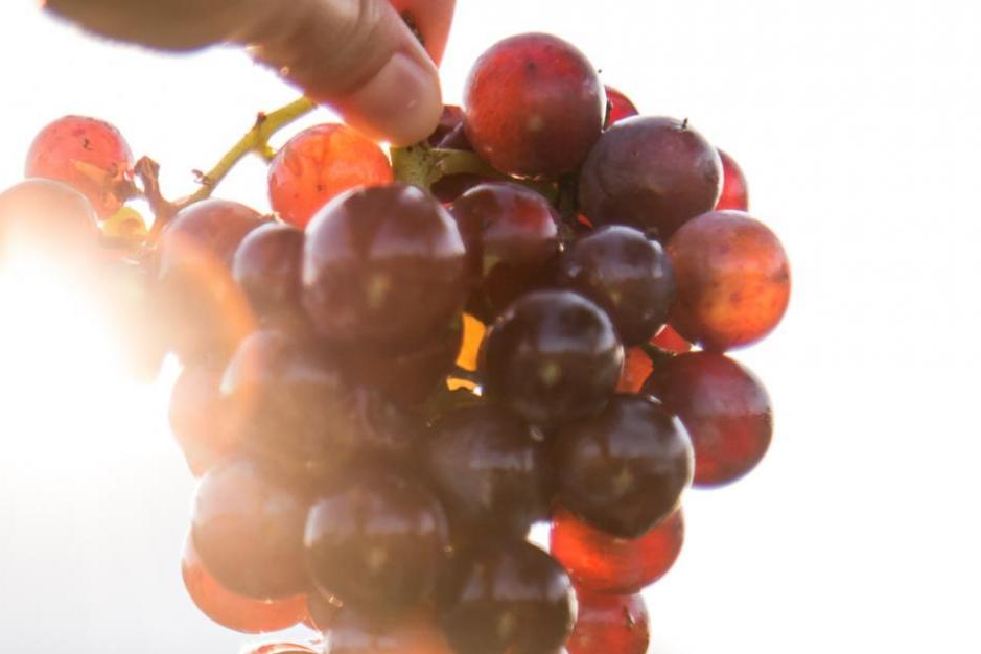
Measured from the camera, the dark purple grape at (381,267) is 14.4 centimeters away.
The camera sees the grape stem at (223,163) at a depth of 19.3 centimeters.
Of pixel (28,225) and pixel (489,481), the more remote from the camera is pixel (28,225).
Looking through the camera, the single round grape at (206,278) is about 16.9 centimeters away.
Looking through the camera, pixel (363,394) is about 15.5 centimeters away.
